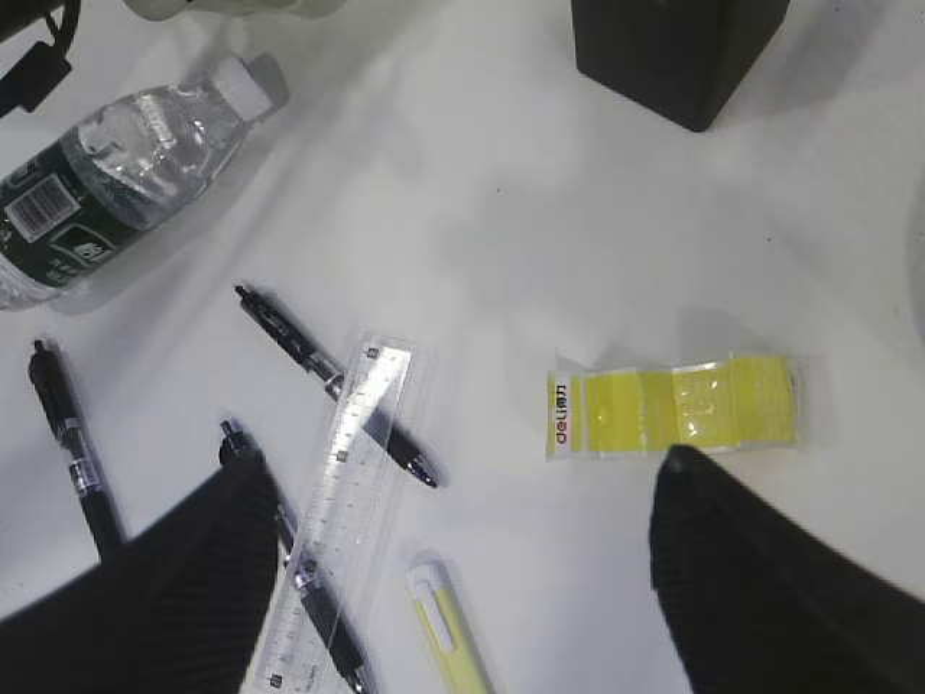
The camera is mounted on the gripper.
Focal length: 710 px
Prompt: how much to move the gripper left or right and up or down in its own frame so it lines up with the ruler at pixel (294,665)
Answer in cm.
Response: 7.2 to the left, 20.2 down

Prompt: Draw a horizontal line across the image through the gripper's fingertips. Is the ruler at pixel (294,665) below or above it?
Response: below

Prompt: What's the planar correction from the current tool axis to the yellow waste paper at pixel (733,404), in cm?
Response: 11.5 to the right, 7.9 down

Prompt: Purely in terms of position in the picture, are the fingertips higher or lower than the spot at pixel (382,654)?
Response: higher

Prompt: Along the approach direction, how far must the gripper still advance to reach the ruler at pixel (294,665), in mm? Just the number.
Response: 130

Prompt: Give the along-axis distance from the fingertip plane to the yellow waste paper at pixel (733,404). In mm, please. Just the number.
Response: 148

